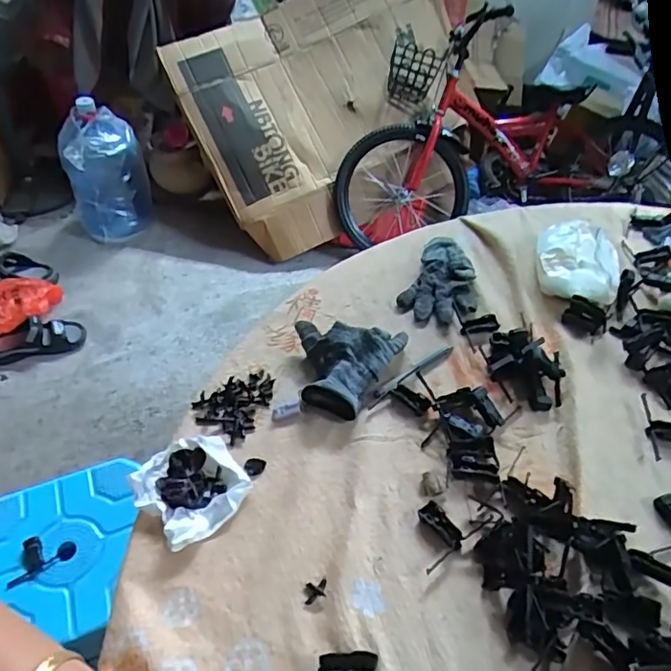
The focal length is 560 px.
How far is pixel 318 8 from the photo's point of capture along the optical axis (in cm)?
227.0

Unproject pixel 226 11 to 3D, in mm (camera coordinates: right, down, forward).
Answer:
(-465, -1382, 2391)

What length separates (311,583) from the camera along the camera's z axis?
500 millimetres

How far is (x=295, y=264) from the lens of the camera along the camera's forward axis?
2.185 metres

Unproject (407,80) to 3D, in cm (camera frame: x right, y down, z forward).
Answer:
(27.6, -97.2, 213.7)

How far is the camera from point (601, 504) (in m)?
0.554

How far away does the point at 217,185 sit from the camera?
2.367 m

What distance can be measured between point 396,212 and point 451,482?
1791 mm

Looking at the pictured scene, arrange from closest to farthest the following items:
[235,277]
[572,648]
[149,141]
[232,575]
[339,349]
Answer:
1. [572,648]
2. [232,575]
3. [339,349]
4. [235,277]
5. [149,141]

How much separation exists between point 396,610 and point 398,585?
22 millimetres

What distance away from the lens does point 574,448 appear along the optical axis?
590 millimetres

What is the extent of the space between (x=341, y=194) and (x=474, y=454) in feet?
5.623

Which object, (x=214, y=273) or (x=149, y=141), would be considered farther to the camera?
(x=149, y=141)

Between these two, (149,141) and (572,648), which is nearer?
(572,648)

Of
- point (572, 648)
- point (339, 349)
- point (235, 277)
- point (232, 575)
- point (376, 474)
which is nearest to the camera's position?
point (572, 648)

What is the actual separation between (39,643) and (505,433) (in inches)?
18.40

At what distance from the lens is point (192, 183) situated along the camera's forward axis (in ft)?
7.991

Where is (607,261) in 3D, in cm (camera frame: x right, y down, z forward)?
(37.0, -10.1, 76.3)

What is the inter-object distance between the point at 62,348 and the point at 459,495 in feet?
5.481

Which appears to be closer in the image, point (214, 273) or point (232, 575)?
point (232, 575)

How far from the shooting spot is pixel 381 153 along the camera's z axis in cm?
220.6

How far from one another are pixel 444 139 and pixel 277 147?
2.102ft

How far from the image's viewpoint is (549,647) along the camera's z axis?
0.450 meters
